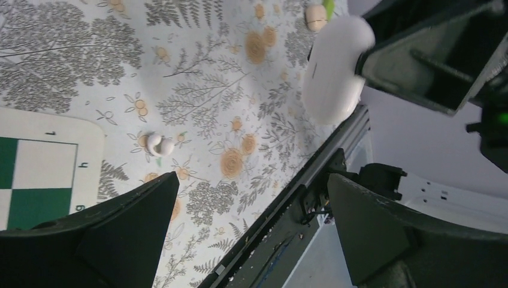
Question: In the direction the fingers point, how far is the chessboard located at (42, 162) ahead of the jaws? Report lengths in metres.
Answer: roughly 0.038 meters

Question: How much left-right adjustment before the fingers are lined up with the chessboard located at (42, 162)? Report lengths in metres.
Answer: left by 0.166 meters

